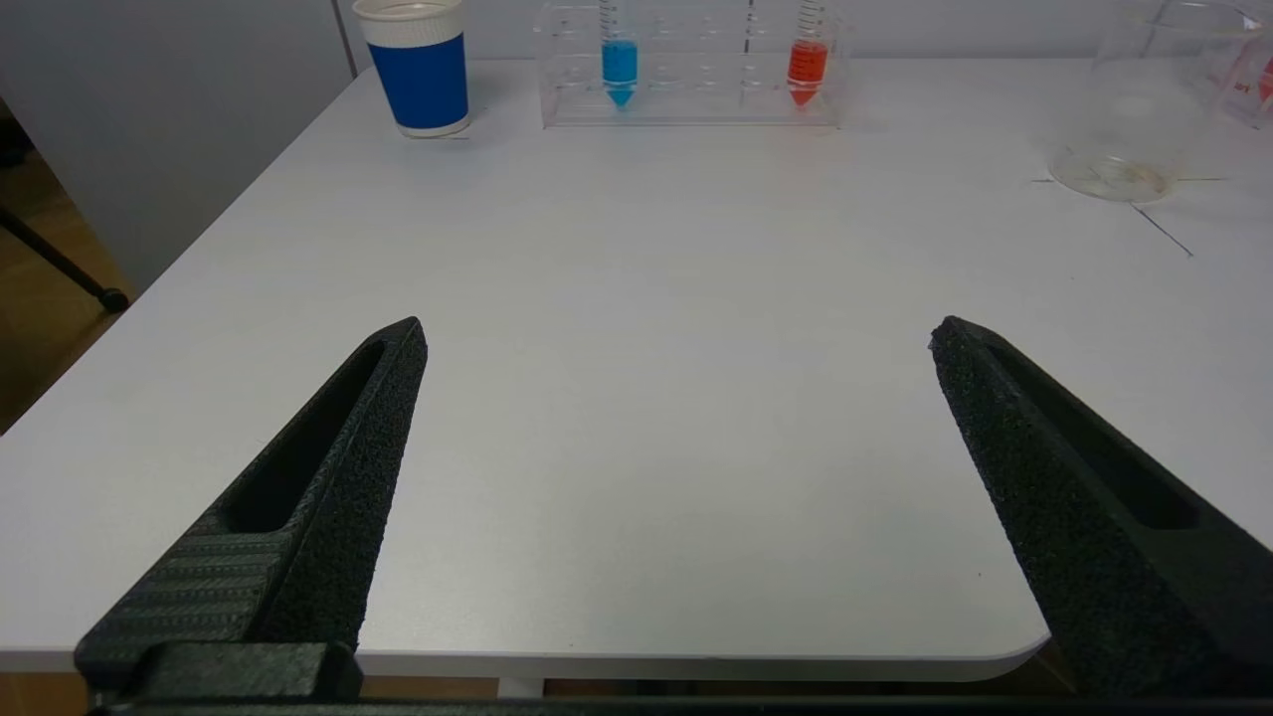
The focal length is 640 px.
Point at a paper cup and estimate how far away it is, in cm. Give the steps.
Pixel: (431, 71)
Edges: (378, 69), (464, 64)
Span in the image = sqrt((464 - 378)^2 + (69 - 64)^2) = 86 px
True span ≈ 6.3 cm
Depth = focal length * true span / span in the image = 640 * 6.3 / 86 = 46.9 cm
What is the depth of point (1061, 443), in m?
0.084
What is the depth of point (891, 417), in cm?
28.1
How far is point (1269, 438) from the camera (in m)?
0.269
